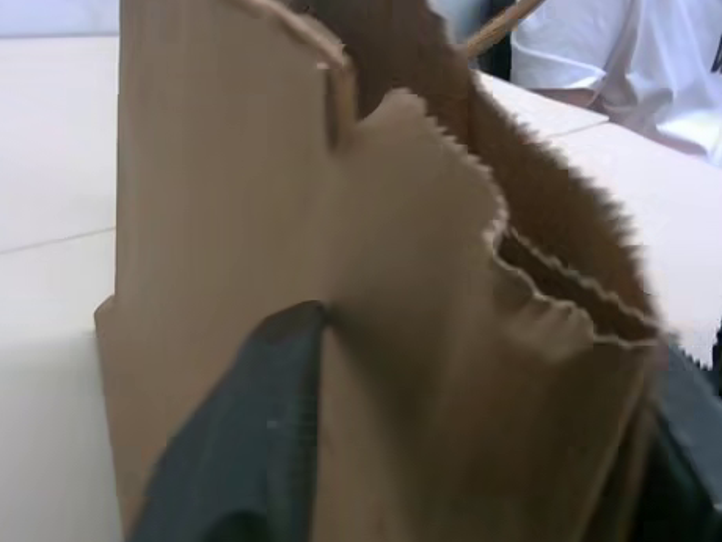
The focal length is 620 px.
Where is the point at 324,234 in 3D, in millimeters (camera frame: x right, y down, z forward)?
(-6, -5, 92)

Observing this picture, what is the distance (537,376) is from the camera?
6.4 centimetres

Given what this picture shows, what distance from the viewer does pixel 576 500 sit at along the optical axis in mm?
62

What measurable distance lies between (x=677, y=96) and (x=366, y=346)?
958 millimetres

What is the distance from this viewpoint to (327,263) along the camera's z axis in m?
0.093

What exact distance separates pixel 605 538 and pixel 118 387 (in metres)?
0.179

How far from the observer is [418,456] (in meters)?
0.079

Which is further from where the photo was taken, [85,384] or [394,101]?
[85,384]

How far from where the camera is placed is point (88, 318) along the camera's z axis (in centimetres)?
26.5

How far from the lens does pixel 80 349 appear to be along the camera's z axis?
0.248 metres

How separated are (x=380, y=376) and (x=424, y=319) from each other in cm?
1.3

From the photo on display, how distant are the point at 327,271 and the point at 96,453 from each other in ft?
0.511

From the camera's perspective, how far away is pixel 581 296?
66 mm

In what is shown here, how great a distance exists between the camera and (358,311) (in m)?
0.088

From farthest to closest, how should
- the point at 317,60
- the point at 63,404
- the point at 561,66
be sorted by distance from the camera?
the point at 561,66
the point at 63,404
the point at 317,60

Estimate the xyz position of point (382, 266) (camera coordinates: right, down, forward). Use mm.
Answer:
(3, -1, 83)

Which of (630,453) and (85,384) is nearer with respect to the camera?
(630,453)

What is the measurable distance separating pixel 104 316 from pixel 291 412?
0.626 ft

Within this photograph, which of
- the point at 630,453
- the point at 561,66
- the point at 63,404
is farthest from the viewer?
the point at 561,66

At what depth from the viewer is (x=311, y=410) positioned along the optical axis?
74 mm

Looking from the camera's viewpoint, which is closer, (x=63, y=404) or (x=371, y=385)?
(x=371, y=385)

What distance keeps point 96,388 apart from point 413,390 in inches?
7.40

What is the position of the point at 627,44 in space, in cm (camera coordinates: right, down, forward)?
(38.2, -32.7, 88.3)
